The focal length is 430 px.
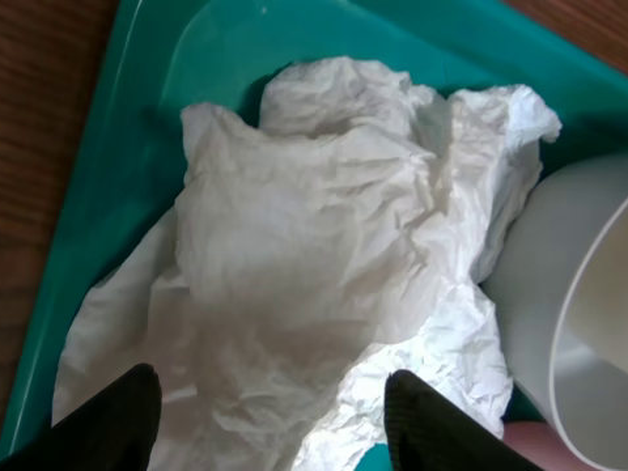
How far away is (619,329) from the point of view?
0.129 metres

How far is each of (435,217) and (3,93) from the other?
4.75 inches

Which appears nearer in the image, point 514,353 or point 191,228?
point 191,228

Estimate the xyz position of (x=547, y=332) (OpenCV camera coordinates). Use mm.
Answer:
(69, 29, 132)

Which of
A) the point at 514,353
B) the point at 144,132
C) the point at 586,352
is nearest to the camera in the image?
the point at 144,132

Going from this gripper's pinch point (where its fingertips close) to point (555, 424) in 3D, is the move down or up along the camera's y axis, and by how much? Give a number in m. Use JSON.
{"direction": "down", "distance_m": 0.026}

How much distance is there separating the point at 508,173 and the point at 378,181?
7.5 cm

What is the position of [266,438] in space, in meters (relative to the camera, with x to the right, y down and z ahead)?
(-0.011, 0.048, 0.099)

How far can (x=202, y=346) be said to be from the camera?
10.4cm

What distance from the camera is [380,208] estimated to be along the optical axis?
0.334 ft

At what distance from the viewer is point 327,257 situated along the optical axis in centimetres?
9.9

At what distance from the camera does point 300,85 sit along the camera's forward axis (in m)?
0.121

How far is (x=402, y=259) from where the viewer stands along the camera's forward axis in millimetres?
102

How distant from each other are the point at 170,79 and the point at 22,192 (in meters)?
0.055

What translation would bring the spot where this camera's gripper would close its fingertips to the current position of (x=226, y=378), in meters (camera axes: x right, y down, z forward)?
(-0.011, 0.000, 0.005)

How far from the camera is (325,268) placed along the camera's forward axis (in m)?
0.099

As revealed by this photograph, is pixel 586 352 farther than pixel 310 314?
Yes

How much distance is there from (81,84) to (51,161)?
2.4 centimetres

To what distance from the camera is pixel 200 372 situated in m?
0.104

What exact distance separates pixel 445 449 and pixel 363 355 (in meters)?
0.033

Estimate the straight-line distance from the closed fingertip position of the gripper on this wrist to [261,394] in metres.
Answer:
0.005

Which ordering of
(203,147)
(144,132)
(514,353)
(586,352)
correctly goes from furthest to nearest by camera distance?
1. (586,352)
2. (514,353)
3. (144,132)
4. (203,147)

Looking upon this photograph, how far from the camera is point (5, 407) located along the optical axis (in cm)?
13.1

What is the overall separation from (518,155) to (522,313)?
0.055m

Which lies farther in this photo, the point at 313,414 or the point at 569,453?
the point at 569,453

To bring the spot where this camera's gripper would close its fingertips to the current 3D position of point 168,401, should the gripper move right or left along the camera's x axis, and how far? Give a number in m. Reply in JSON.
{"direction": "left", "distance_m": 0.028}

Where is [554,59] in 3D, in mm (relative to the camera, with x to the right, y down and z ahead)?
(81, -60, 152)
